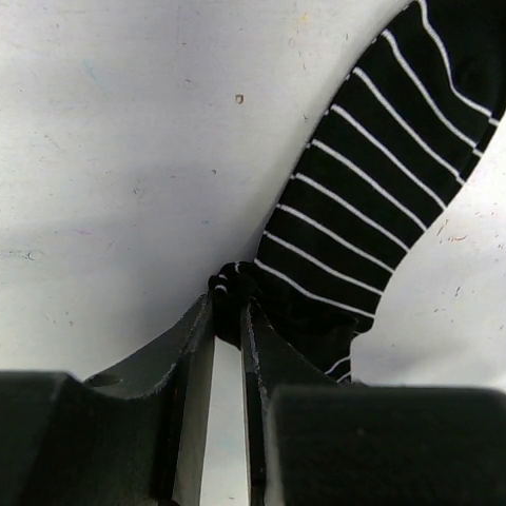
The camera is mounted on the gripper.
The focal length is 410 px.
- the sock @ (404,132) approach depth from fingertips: 0.05 metres
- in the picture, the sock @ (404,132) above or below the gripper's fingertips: above
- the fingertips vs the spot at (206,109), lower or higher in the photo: lower
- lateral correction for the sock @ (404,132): right
